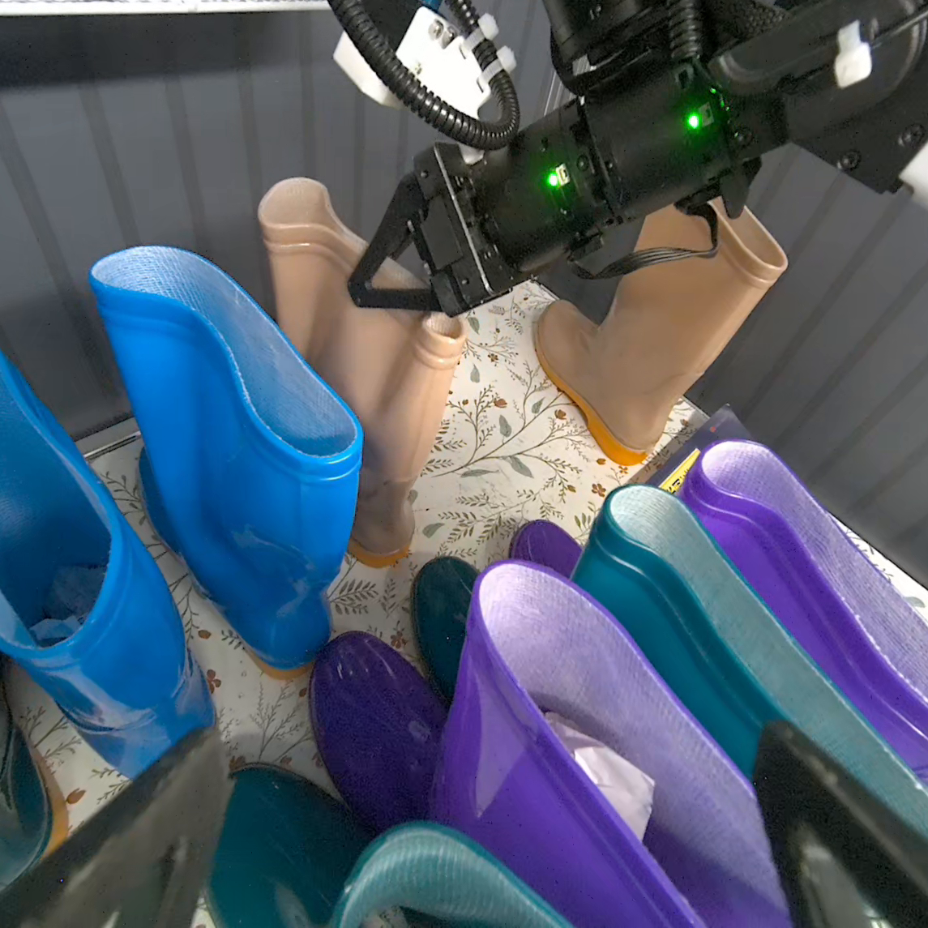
Prompt: What's the sideways correction so the jaws line up with the bright blue rain boot @ (126, 652)?
Response: Best guess: 0.132 m left.

Prompt: What advance is still needed to bring the fingertips level with the bright blue rain boot @ (126, 652)?
Response: It's 0.084 m.

